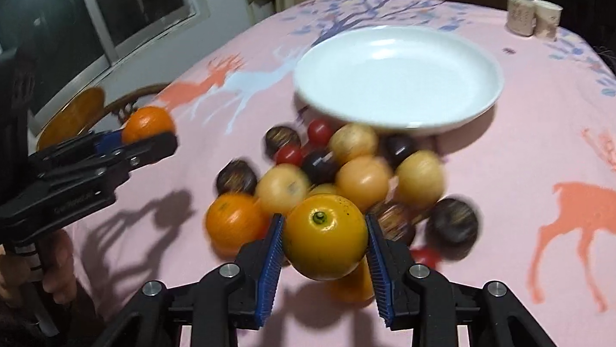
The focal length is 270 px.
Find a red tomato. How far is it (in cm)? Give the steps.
Location: (291, 152)
Edges: (276, 153), (303, 155)
Span in pixels = √((303 − 276)² + (155 − 153)²) = 27 px
Actual span ≈ 2.4 cm
Depth = focal length × actual span / span in pixels = 270 × 2.4 / 27 = 24.0 cm
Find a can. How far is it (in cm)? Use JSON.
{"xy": [521, 4], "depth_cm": 37.6}
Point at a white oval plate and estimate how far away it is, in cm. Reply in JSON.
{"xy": [411, 78], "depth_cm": 32.0}
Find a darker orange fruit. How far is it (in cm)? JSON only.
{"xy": [147, 121], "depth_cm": 15.8}
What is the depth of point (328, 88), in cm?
32.7
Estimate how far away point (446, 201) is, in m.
0.174
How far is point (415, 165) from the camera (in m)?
0.182
